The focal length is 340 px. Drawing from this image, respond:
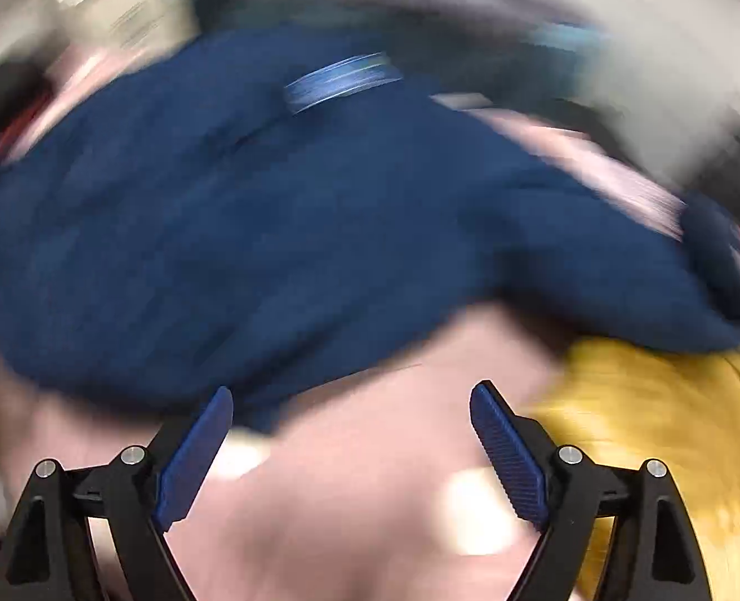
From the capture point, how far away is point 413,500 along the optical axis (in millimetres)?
234

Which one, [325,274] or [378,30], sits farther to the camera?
[378,30]

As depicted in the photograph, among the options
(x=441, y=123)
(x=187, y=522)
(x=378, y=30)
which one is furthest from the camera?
(x=378, y=30)

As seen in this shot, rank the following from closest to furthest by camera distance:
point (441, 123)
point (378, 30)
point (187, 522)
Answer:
point (187, 522) < point (441, 123) < point (378, 30)

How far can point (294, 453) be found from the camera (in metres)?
0.245

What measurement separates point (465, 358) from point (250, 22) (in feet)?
4.325

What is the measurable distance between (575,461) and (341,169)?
0.261 metres

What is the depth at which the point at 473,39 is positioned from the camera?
1.656 feet

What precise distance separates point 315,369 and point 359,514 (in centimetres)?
12.2

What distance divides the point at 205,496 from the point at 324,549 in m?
0.106

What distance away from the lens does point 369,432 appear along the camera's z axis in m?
0.255

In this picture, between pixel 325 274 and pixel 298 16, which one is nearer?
pixel 325 274

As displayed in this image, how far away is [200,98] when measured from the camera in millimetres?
286

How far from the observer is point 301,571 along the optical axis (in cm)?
20.6

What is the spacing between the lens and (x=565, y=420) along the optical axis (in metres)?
0.184

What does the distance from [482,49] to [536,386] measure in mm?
628

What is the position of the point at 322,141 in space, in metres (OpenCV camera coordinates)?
(-0.041, -0.142, 0.280)

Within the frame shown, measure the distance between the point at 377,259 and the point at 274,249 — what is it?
0.077 metres

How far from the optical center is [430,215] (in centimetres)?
27.0

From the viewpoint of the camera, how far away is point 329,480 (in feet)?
0.783

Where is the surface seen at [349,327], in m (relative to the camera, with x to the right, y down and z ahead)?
(-0.015, 0.019, 0.246)

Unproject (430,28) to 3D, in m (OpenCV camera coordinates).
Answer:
(0.137, -0.562, 0.537)

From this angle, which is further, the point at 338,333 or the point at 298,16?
the point at 298,16
